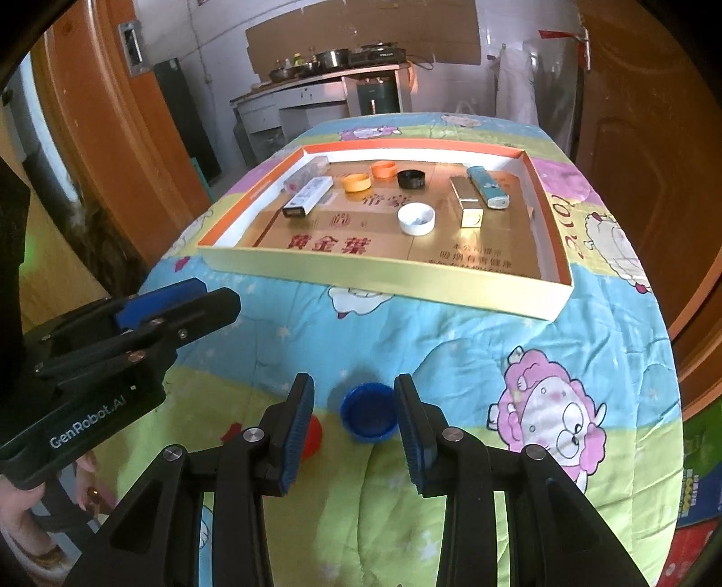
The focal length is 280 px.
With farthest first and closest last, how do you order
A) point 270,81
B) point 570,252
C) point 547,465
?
point 270,81, point 570,252, point 547,465

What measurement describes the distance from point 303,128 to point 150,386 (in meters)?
2.199

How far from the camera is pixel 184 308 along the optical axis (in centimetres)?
11.0

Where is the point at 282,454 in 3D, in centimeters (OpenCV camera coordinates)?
(-2.2, 4.3, 7.2)

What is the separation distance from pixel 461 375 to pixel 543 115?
169.9 cm

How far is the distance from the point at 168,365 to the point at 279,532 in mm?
99

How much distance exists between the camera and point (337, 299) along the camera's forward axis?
19.2 centimetres

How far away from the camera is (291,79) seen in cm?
128.5

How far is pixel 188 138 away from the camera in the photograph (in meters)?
1.908

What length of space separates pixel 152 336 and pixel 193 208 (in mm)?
331

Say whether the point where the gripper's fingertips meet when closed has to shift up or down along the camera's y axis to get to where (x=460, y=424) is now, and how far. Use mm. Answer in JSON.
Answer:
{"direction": "down", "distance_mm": 22}

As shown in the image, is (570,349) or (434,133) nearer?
(570,349)

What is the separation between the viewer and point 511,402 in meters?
0.126

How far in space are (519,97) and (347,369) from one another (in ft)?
4.793

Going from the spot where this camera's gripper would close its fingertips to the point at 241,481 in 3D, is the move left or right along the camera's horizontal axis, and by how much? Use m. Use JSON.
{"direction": "left", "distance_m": 0.031}

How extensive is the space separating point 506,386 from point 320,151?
36.2 centimetres

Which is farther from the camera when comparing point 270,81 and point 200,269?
point 270,81

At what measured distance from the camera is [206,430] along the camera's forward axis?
0.482ft

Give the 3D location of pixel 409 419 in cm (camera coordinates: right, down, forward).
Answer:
(1.8, 3.7, 8.7)

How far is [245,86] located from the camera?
172.8 centimetres

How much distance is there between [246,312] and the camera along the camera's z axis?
20.4 centimetres

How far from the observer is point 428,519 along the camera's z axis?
0.324 feet

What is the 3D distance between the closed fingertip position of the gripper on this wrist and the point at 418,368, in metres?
0.040

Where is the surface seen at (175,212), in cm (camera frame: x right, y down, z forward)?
(-24.8, -13.1, 30.7)

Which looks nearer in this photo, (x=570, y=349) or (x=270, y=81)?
(x=570, y=349)

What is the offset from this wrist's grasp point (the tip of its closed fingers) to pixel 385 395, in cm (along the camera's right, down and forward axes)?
(1.3, 0.7, 0.4)

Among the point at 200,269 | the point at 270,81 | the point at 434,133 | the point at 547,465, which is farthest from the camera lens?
the point at 270,81
